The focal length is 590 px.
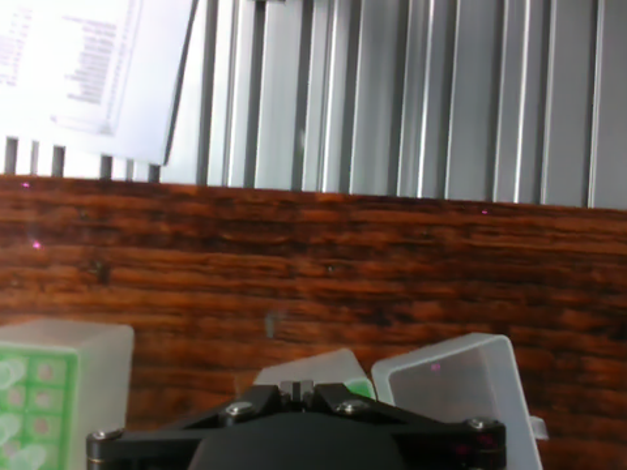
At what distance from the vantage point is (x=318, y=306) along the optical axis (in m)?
0.49

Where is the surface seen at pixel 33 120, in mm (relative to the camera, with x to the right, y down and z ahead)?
(-234, -96, 493)

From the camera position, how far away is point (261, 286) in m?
0.49

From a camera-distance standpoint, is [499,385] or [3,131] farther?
[3,131]

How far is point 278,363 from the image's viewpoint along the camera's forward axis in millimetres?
492

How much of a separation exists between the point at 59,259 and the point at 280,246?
0.18 m

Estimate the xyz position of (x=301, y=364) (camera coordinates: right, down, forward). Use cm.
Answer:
(-1.0, 10.3, 46.8)

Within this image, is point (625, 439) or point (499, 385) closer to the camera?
point (499, 385)

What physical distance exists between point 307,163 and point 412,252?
115 mm

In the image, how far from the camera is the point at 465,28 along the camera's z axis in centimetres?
49.9

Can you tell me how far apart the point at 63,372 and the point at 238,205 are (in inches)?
7.63

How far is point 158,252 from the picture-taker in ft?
1.62

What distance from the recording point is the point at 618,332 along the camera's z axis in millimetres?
494

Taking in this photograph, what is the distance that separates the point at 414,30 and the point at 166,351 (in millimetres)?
341

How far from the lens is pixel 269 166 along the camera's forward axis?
496mm

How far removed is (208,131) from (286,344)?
0.626ft

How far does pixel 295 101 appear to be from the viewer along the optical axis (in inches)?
19.57

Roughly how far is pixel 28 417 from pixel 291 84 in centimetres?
31.6

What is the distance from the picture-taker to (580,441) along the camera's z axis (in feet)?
1.62

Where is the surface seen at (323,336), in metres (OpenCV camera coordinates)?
(0.008, 0.085, 0.494)
